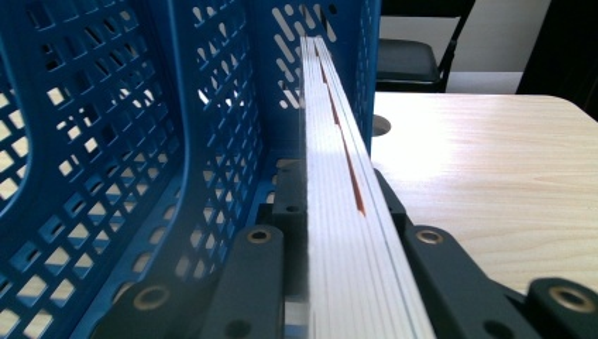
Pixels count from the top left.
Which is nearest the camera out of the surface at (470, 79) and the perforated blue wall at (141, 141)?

The perforated blue wall at (141, 141).

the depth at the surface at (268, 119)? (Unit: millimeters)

~286 mm.

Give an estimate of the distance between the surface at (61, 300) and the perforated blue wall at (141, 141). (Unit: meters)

~0.12 m.

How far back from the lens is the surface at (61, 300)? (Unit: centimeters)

~20 cm.

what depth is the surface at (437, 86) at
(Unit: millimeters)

~1053 mm.

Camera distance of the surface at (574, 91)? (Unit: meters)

~0.95 m.

